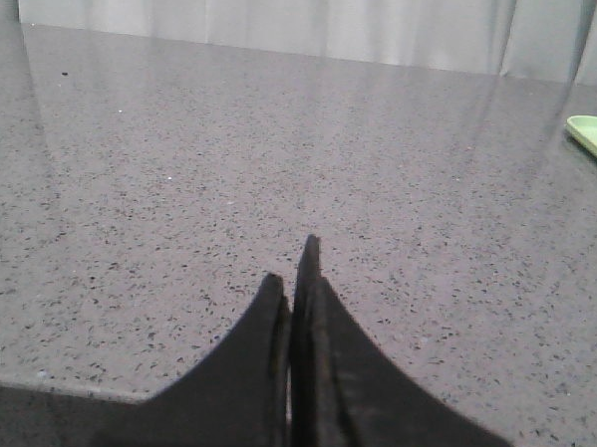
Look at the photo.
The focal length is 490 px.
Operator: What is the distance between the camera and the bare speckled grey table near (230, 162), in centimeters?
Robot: Around 36.1 centimeters
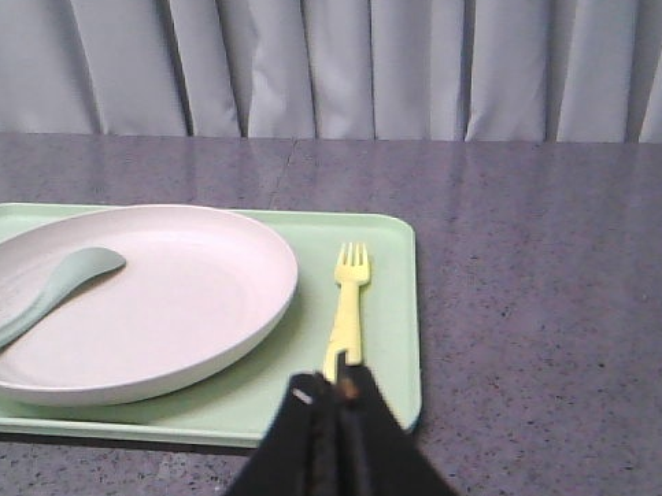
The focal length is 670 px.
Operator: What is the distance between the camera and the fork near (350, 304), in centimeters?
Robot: Around 45.0 centimeters
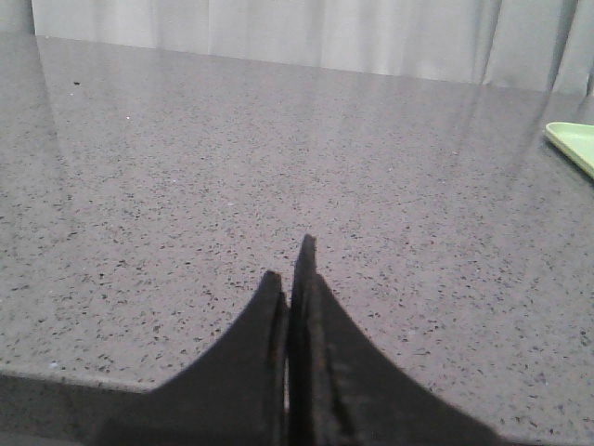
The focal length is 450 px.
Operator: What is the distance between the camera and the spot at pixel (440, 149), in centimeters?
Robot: Around 44.1 centimeters
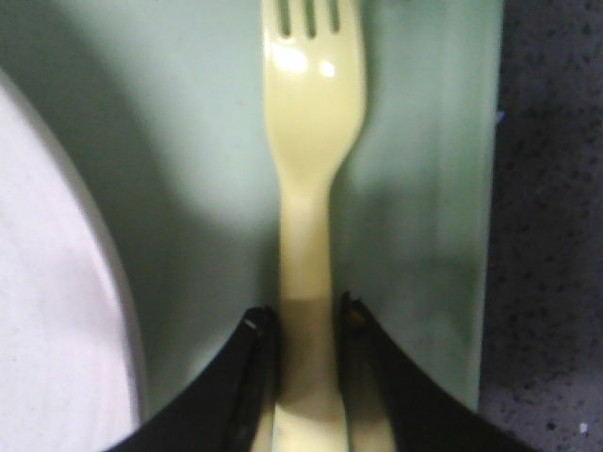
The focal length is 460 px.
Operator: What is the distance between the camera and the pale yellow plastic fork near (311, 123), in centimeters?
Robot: Around 10.5 centimeters
